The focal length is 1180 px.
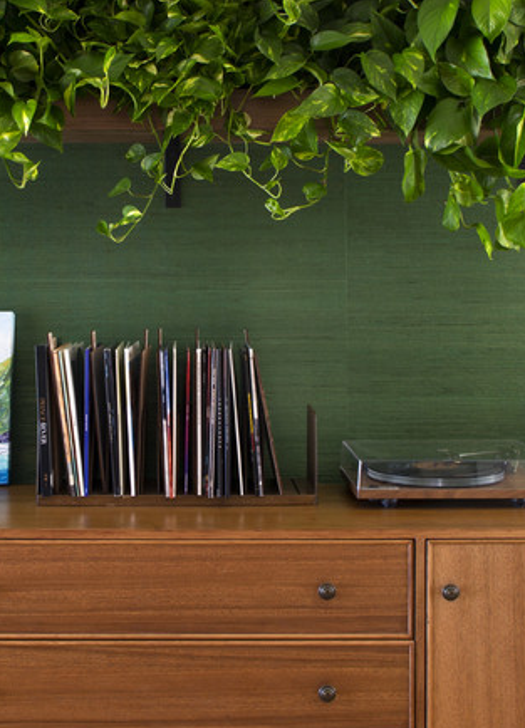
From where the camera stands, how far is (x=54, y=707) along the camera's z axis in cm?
215

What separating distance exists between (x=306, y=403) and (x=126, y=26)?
960 millimetres

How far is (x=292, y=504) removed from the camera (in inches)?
92.6

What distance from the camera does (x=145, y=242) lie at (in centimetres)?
257

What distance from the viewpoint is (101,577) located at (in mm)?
2141

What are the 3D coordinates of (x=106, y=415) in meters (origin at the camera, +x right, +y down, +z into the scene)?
(-0.31, 0.10, 2.36)

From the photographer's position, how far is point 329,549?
218 cm

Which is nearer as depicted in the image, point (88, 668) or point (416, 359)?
point (88, 668)

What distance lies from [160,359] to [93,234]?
38 centimetres

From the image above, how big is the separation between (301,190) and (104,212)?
44 centimetres

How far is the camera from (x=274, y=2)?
2074 millimetres

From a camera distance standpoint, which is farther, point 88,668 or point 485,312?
point 485,312

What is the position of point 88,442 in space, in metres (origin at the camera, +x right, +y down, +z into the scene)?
(-0.35, 0.15, 2.35)

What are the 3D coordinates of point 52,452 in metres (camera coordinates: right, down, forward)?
(-0.42, 0.17, 2.36)

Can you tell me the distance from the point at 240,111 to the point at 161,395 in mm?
591

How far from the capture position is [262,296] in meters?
2.61

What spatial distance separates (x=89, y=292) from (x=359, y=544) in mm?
831

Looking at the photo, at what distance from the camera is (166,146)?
230cm

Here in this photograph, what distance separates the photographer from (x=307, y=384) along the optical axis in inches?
104

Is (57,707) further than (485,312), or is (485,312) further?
(485,312)

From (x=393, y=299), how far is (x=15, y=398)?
864 mm
